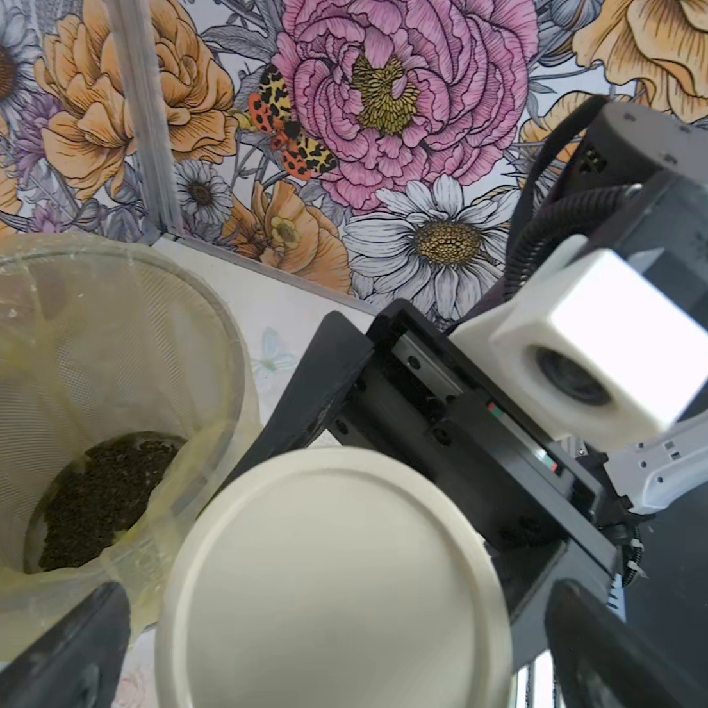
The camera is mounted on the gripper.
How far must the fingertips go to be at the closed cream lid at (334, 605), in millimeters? 3
